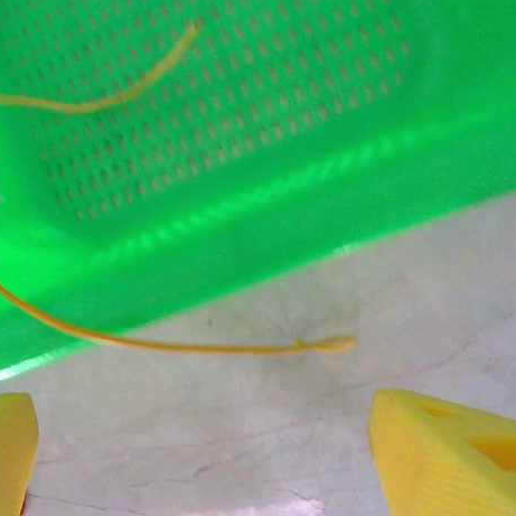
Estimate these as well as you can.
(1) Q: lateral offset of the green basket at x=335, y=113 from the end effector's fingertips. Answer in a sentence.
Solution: To line the gripper up with the green basket, it needs to move 0.058 meters right.
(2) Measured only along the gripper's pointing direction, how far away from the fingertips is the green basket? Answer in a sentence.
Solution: The fingertips would come level with the green basket after a forward move of 0.126 meters.
